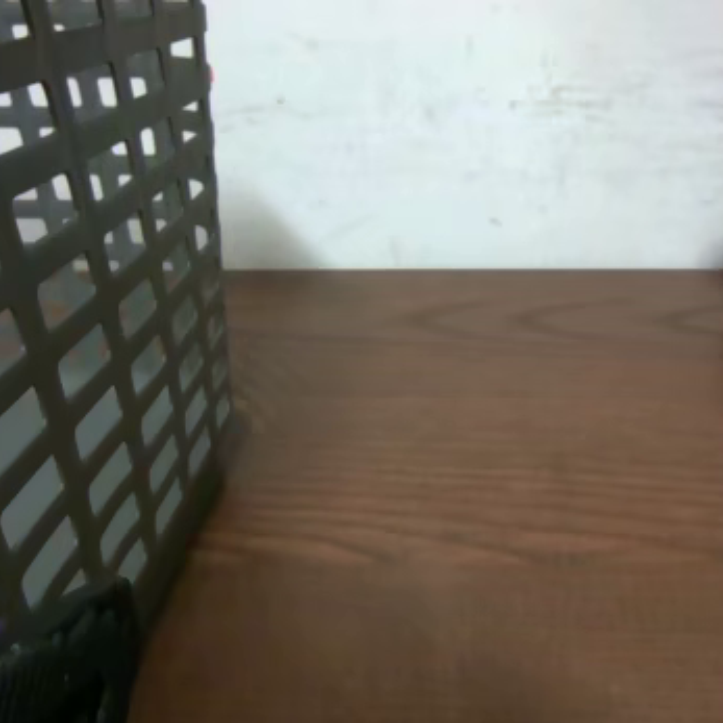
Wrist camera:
Operator: Depth estimate for the grey basket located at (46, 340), please. Give it in inches.
Robot: roughly 7.4 inches
Operator: Relative to where the hand is now, is the grey basket left or right?
Robot: left
